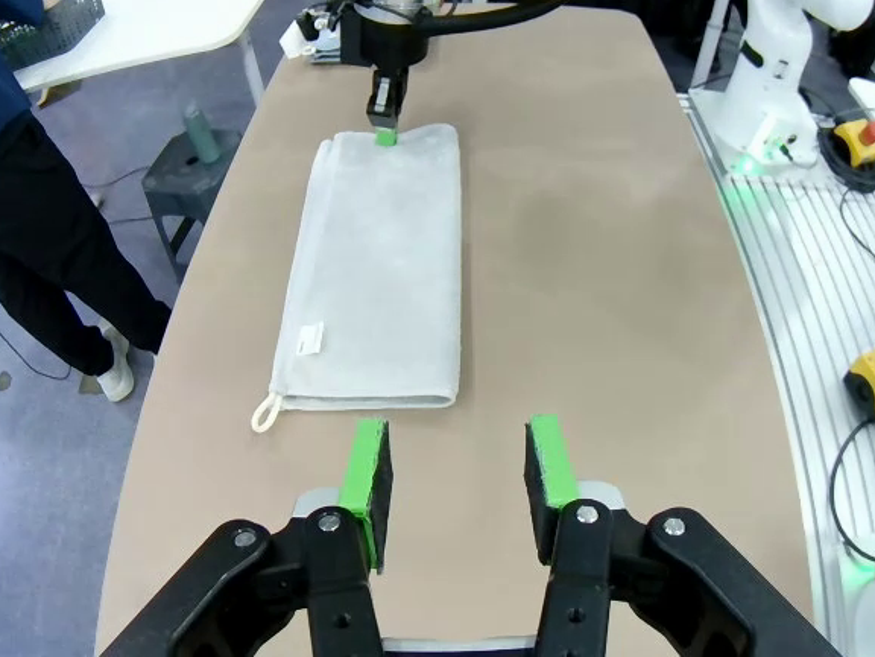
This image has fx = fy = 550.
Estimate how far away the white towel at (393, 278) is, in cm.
54.7
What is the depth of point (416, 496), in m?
0.414
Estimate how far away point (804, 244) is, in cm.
74.3
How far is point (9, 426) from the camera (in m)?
1.341
